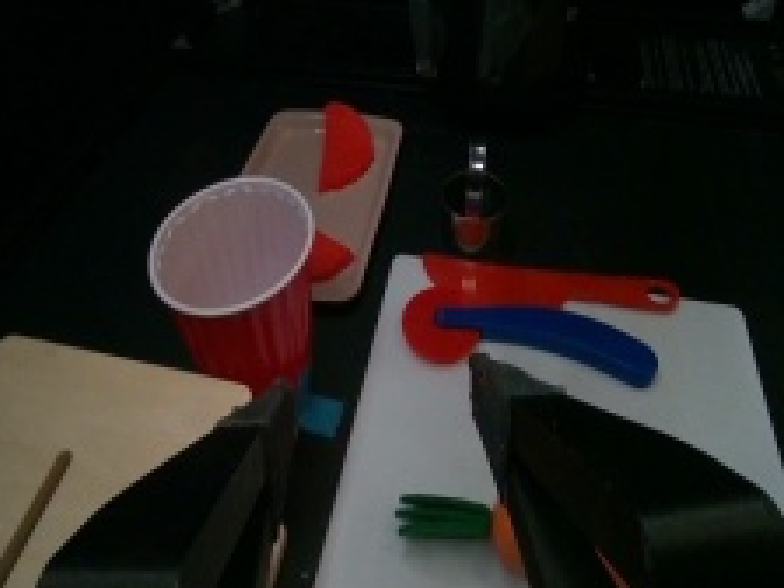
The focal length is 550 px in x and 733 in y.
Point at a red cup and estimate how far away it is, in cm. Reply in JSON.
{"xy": [229, 260], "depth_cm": 36.6}
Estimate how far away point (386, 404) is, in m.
0.375
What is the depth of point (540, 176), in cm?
51.5
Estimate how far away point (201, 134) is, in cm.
57.7
